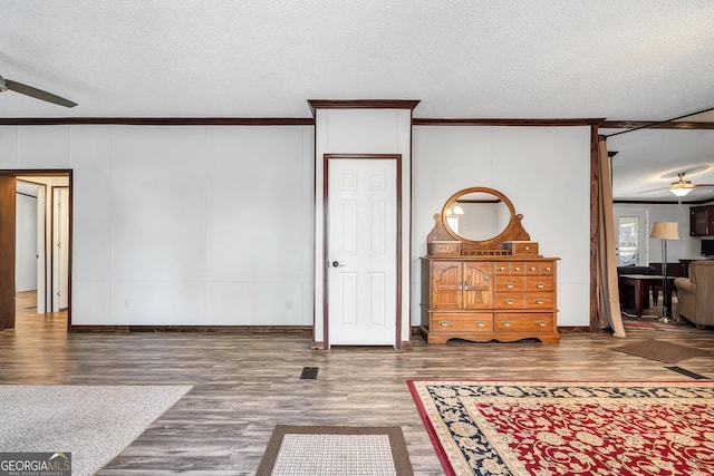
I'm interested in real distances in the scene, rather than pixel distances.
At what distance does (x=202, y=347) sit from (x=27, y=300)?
6.13 m

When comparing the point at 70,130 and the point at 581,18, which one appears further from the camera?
the point at 70,130

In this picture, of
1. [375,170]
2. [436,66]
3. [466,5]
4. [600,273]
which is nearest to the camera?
[466,5]

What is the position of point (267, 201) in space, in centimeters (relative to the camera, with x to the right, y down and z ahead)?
(-119, -49, 504)

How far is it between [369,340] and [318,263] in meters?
1.04

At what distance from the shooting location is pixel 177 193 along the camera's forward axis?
504cm

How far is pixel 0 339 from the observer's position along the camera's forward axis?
4.63 m

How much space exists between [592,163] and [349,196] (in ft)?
11.0

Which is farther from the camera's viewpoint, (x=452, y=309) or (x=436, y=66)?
(x=452, y=309)

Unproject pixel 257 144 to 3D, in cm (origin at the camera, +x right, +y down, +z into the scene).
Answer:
(-133, -124, 506)

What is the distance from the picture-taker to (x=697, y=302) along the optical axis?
5.30 meters

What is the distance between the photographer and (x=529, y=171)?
5086 millimetres

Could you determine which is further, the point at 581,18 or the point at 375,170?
the point at 375,170

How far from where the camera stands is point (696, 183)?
29.2ft

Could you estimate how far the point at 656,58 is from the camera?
11.0 ft

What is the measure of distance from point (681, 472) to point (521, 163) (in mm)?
3866

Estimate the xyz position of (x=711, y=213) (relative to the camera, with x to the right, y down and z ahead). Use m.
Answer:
(10.02, -0.69, 10.79)

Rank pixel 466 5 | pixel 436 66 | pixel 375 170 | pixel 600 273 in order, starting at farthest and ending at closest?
pixel 600 273 → pixel 375 170 → pixel 436 66 → pixel 466 5

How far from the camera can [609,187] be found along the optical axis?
5078 millimetres

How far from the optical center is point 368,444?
2.21m

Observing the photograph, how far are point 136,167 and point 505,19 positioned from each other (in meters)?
4.65

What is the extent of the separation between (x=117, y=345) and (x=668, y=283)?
8.32m

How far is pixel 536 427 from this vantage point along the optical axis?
241cm
